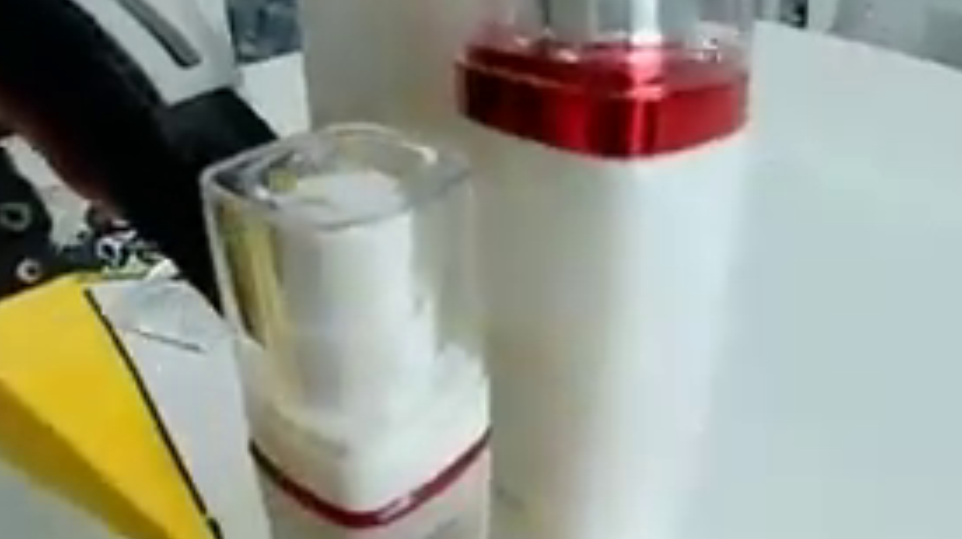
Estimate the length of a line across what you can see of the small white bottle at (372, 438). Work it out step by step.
Actual span ≈ 3.1 cm
Endpoints: (255, 453), (487, 424)
Apparent span = √((487 - 255)² + (453 - 424)²) = 234 px
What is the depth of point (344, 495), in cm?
9.0
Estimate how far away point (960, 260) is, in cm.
28.3
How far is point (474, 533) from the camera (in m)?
0.105
